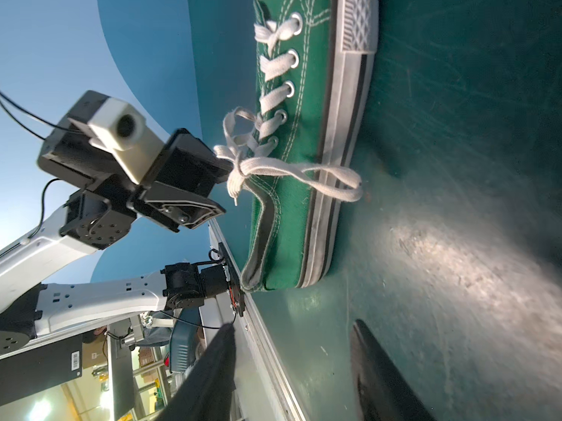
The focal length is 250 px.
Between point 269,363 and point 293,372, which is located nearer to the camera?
point 293,372

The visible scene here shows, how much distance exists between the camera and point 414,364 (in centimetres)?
15.2

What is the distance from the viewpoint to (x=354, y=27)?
117 millimetres

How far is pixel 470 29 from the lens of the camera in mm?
90

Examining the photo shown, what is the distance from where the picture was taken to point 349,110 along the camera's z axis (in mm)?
136

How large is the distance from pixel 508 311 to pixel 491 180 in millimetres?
48

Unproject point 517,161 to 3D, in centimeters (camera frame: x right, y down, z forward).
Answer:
(8.3, -1.6, 8.7)

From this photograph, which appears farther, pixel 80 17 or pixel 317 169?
pixel 80 17

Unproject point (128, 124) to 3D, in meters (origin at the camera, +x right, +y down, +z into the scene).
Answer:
(-0.130, -0.070, 0.217)

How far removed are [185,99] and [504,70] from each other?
0.761 m

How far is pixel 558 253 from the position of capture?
0.083 m

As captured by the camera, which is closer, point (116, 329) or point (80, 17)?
point (80, 17)

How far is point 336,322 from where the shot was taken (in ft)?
0.728

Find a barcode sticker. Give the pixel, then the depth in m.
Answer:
(76, 360), 0.949 m

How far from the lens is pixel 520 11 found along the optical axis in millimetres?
76

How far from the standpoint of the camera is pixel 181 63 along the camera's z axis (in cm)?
66.8

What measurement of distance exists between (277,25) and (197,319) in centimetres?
93.7

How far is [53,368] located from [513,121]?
1.292 meters
